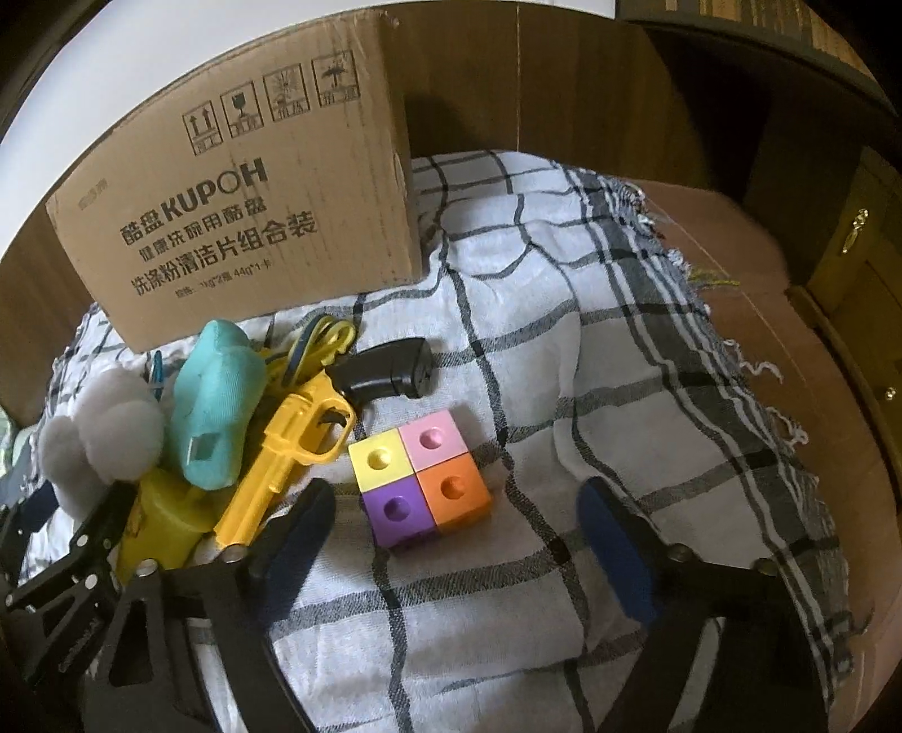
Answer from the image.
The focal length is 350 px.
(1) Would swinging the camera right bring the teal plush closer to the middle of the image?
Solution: no
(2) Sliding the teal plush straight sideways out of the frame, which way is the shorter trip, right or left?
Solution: left
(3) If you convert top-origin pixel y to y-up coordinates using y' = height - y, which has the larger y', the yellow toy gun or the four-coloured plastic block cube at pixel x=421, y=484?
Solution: the yellow toy gun
